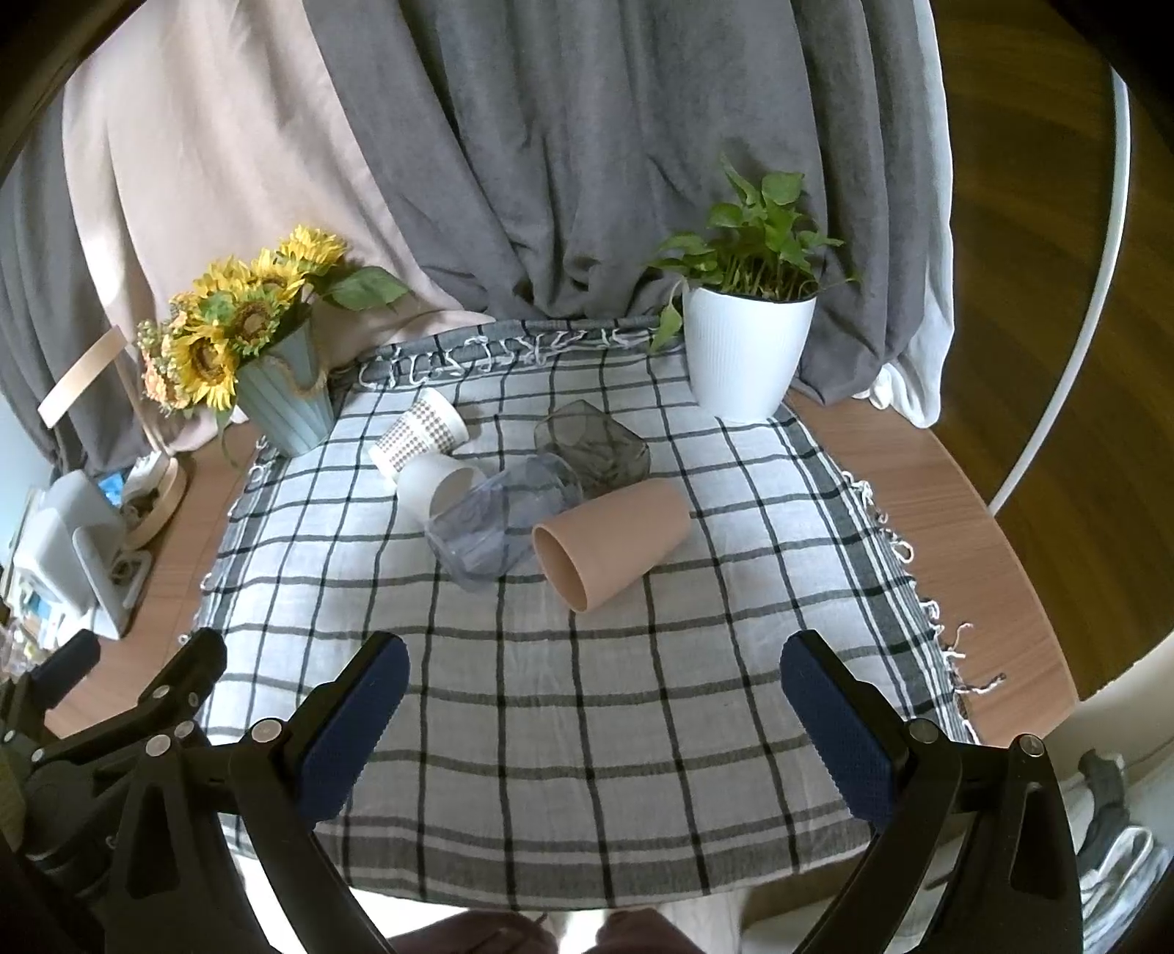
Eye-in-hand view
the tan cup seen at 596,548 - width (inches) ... 3
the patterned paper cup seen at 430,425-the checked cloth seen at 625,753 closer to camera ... checked cloth
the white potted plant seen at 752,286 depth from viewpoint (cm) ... 41
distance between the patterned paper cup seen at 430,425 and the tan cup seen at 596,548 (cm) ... 24
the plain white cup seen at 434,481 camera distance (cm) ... 36
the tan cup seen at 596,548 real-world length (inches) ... 5
